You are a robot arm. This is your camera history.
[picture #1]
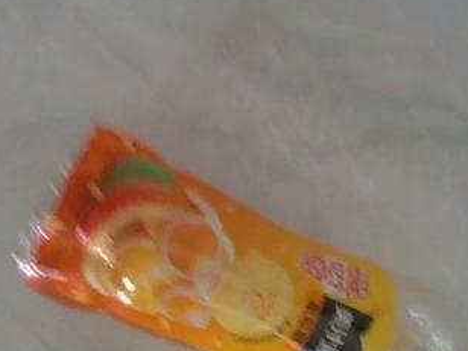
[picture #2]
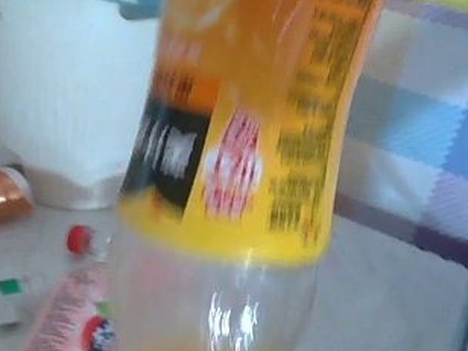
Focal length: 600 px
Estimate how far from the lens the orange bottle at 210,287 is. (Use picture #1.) 0.199 metres
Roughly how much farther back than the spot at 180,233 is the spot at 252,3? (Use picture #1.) 0.071 metres
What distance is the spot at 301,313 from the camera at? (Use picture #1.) 0.205 metres
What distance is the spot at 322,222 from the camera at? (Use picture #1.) 0.270 metres
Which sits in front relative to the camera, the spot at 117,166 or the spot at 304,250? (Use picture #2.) the spot at 304,250
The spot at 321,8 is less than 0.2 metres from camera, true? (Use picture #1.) nope
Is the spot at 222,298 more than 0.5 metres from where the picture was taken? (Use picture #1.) nope
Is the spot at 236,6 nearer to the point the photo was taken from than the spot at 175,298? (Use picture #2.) yep
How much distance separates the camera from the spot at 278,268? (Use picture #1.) 0.207 metres
